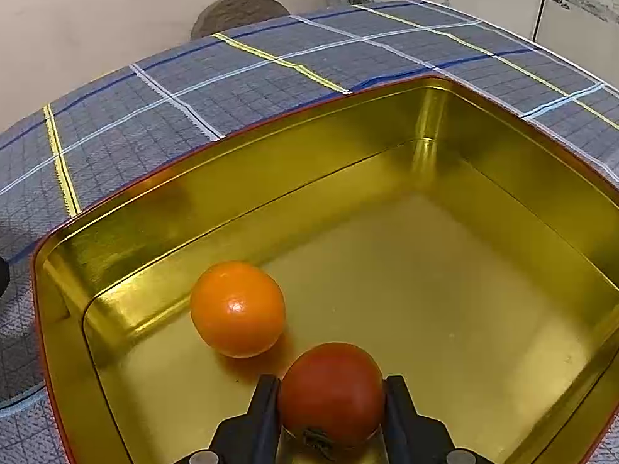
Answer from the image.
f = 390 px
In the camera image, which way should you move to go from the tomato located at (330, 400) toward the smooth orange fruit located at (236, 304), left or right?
Left
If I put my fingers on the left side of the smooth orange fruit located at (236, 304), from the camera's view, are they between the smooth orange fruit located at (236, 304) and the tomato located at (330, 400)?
No
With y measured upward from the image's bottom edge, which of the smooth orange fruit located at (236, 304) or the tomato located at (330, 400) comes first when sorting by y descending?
The smooth orange fruit
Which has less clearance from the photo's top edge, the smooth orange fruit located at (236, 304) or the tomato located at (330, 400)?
The smooth orange fruit
